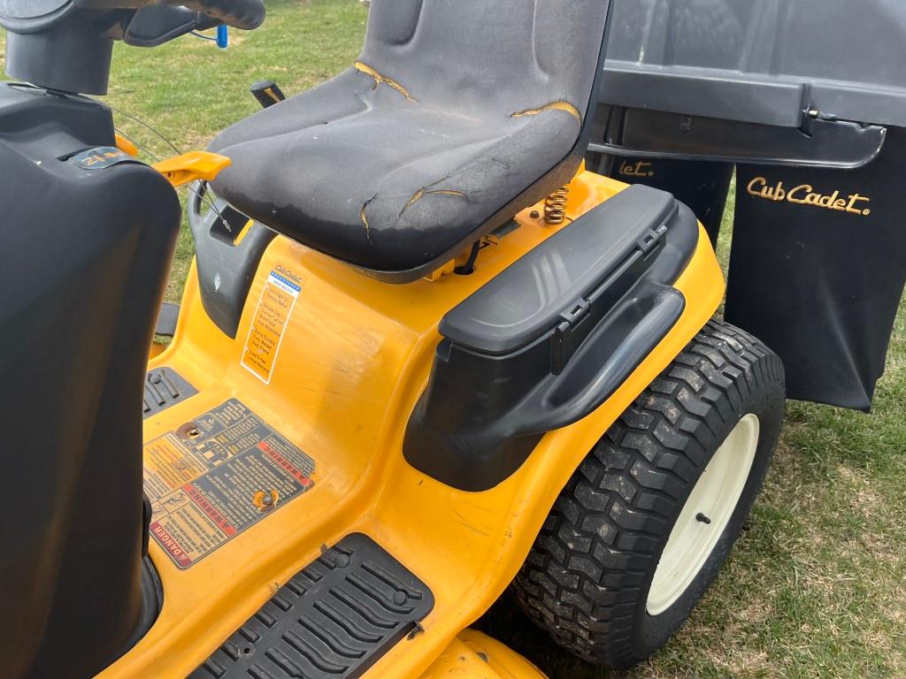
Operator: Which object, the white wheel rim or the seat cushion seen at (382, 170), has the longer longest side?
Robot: the seat cushion
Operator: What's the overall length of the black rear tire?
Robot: 0.49 m
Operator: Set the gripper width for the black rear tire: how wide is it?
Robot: 0.23 m
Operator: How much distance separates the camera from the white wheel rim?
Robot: 1.95 m
